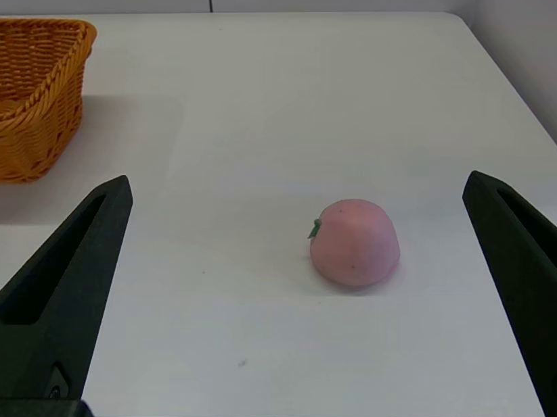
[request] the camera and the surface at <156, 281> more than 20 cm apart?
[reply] Yes.
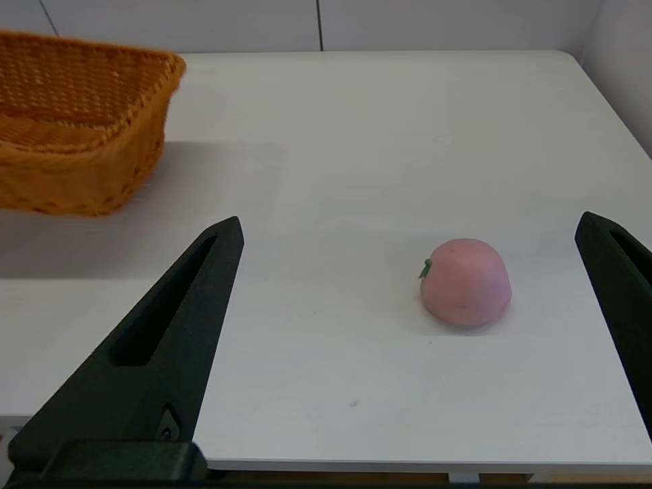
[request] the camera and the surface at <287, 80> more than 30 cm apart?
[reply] Yes.
